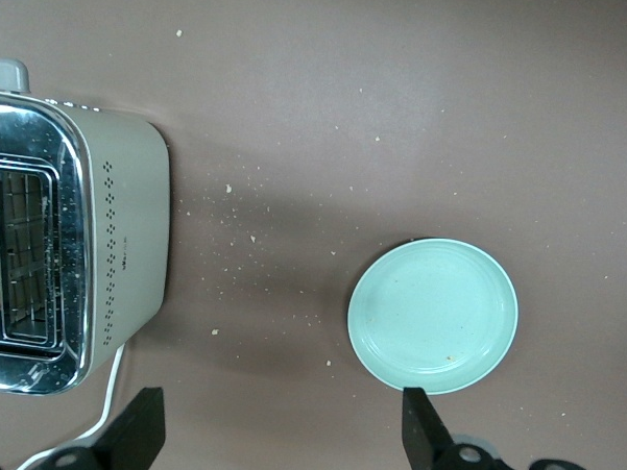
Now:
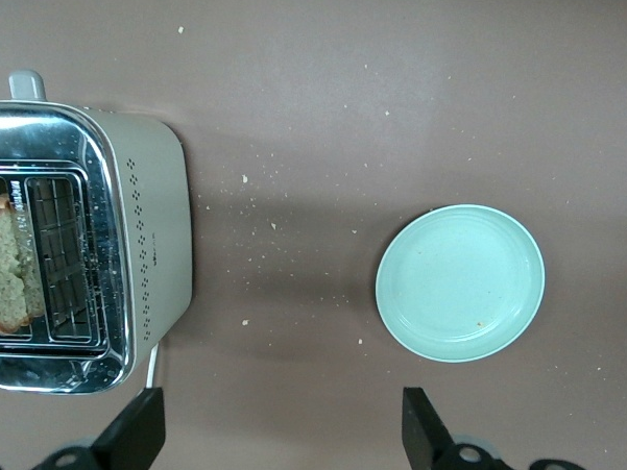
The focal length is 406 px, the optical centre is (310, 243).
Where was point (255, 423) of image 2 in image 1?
[214, 434]
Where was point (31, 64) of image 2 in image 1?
[24, 49]
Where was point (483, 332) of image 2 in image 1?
[452, 367]
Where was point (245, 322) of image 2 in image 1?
[215, 332]
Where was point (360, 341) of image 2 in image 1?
[328, 362]
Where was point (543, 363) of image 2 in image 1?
[508, 403]
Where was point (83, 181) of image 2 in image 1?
[55, 181]
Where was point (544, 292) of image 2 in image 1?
[515, 334]
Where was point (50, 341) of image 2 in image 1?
[4, 338]
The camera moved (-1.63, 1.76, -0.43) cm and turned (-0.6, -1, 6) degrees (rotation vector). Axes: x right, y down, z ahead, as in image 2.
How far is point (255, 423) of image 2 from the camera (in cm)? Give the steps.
Same point in image 1: (214, 434)
Lens distortion: small
With the camera's turn undone = (214, 434) rotated by (0.6, 1, -6) degrees = (242, 437)
Parallax in y = 437 - 423 = 14 px
Pixels from centre = 437 - 243 = 194 px
Depth = (focal length · move down - pixels from centre · move ahead) / parallax = (406 · 1.76 - 194 · (-0.43)) / 14 = (714.56 - (-83.42)) / 14 = 797.98 / 14 = 57.0 cm
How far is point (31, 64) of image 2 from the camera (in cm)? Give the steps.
Same point in image 1: (24, 49)
Lens distortion: small
With the camera's turn undone = (24, 49) rotated by (0.6, 1, -6) degrees = (14, 77)
Parallax in x = 14 - 31 = -17 px
Pixels from centre = 14 - 310 = -296 px
Depth = (focal length · move right - pixels from centre · move ahead) / parallax = (406 · (-1.63) - (-296) · (-0.43)) / (-17) = (-661.78 - 127.28) / (-17) = -789.06 / (-17) = 46.4 cm
